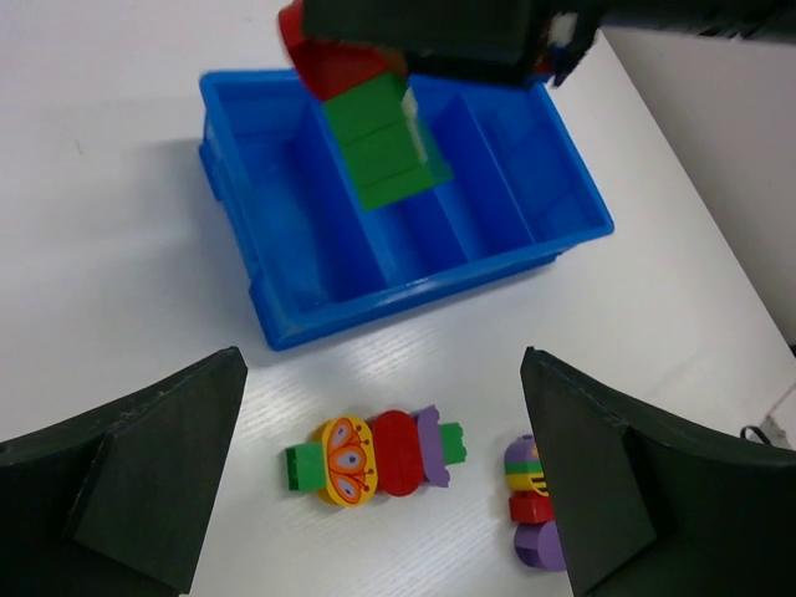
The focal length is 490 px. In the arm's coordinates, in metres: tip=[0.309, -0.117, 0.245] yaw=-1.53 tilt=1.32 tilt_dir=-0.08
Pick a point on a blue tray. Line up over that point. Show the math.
Blue tray: pixel (332, 266)
Going straight down, the gripper lands at: (259, 451)
Offset right in the picture ≈ 0.045 m
Offset up in the picture ≈ 0.155 m
Picture right, in the arm's axes = (cos(yaw), sin(yaw)) = (cos(-1.53), sin(-1.53)) = (0.041, -0.999)
Picture up, in the arm's axes = (-sin(yaw), cos(yaw)) = (0.999, 0.041)
Move = offset right × picture right + offset up × picture up = 0.045 × (0.041, -0.999) + 0.155 × (0.999, 0.041) = (0.157, -0.039) m
Target = tip + move = (0.309, -0.117) + (0.157, -0.039) = (0.466, -0.156) m
Length of the move = √(0.157² + (-0.039)²) = 0.162 m
Lined up before the move (within 0.02 m)? 0.162 ≥ 0.02, so no
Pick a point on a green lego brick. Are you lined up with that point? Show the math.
Green lego brick: pixel (305, 457)
Going straight down, the gripper lands at: (259, 451)
Offset right in the picture ≈ 0.028 m
Offset up in the picture ≈ -0.005 m
Picture right, in the arm's axes = (cos(yaw), sin(yaw)) = (cos(-1.53), sin(-1.53)) = (0.041, -0.999)
Picture up, in the arm's axes = (-sin(yaw), cos(yaw)) = (0.999, 0.041)
Move = offset right × picture right + offset up × picture up = 0.028 × (0.041, -0.999) + (-0.005) × (0.999, 0.041) = (-0.004, -0.028) m
Target = tip + move = (0.309, -0.117) + (-0.004, -0.028) = (0.305, -0.145) m
Length of the move = √((-0.004)² + (-0.028)²) = 0.028 m
Lined up (within 0.02 m)? 0.028 ≥ 0.02, so no
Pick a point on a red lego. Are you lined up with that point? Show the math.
Red lego: pixel (330, 67)
Going straight down, the gripper lands at: (259, 451)
Offset right in the picture ≈ -0.021 m (as if seen from straight overhead; perspective puts the point's pixel right of the landing spot)
Offset up in the picture ≈ 0.116 m
Picture right, in the arm's axes = (cos(yaw), sin(yaw)) = (cos(-1.53), sin(-1.53)) = (0.041, -0.999)
Picture up, in the arm's axes = (-sin(yaw), cos(yaw)) = (0.999, 0.041)
Move = offset right × picture right + offset up × picture up = -0.021 × (0.041, -0.999) + 0.116 × (0.999, 0.041) = (0.115, 0.026) m
Target = tip + move = (0.309, -0.117) + (0.115, 0.026) = (0.424, -0.091) m
Length of the move = √(0.115² + 0.026²) = 0.118 m
Lined up (within 0.02 m)? 0.118 ≥ 0.02, so no
